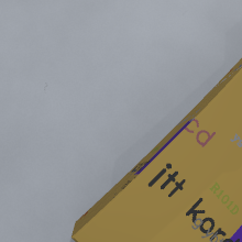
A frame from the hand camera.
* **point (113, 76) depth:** 14.0 cm
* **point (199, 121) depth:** 10.0 cm
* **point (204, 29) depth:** 15.2 cm
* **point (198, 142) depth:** 9.8 cm
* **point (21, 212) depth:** 12.2 cm
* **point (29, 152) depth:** 12.8 cm
